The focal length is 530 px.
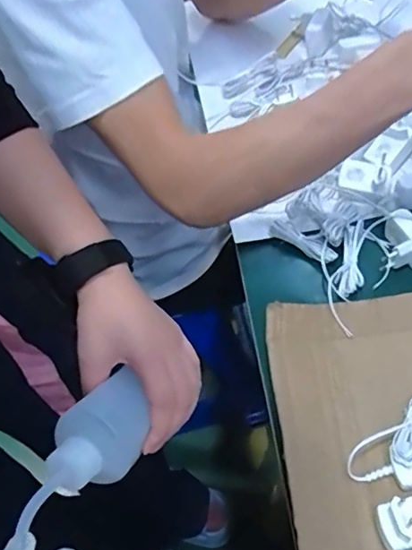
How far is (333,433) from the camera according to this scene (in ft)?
1.583

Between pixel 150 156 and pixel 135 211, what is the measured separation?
219 mm

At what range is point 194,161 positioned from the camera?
49.6cm

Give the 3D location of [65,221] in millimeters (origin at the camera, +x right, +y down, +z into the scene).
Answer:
(-105, -37, 433)

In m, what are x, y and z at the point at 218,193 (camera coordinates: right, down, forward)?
(0.013, -0.071, 0.497)

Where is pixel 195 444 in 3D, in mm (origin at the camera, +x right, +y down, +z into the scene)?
(-24, 394, 1189)

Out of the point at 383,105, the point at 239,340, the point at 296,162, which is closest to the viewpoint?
the point at 383,105

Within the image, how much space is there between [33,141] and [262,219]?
0.274 meters

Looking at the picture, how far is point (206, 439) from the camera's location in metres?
1.190

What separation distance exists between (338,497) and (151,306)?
0.241 meters

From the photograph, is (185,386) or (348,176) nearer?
(185,386)

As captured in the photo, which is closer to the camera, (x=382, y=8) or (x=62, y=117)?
(x=62, y=117)

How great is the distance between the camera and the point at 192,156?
496 mm

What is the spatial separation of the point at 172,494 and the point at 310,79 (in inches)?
31.83

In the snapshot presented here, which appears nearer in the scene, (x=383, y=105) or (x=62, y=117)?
(x=383, y=105)

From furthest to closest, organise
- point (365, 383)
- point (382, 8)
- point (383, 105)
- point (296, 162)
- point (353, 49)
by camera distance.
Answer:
1. point (382, 8)
2. point (353, 49)
3. point (365, 383)
4. point (296, 162)
5. point (383, 105)

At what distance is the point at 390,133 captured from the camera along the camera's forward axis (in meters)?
0.643

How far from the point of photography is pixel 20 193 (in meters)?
0.434

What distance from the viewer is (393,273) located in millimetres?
573

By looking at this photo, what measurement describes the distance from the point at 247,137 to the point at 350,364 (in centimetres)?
23.8

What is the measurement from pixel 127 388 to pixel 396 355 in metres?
0.277

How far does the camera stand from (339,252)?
58.9cm

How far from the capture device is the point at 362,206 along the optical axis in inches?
24.28
